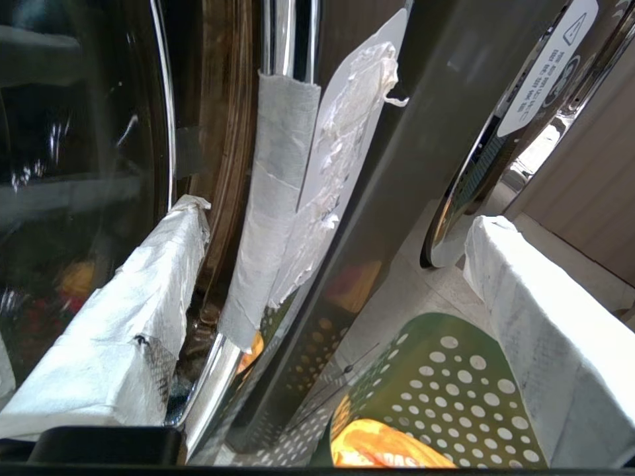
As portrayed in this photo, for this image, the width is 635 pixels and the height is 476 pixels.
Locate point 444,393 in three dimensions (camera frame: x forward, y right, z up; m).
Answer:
(0.536, 0.156, -0.191)

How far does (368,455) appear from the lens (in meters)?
0.561

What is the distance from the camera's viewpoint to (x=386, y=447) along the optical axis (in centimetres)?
57.2

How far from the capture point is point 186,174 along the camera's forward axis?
0.190 meters

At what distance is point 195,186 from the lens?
0.192m

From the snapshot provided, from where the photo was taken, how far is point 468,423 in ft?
1.730

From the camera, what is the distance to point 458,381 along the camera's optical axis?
1.701 ft

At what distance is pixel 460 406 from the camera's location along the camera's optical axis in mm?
527

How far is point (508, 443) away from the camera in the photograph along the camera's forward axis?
19.86 inches

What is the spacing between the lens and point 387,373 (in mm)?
565
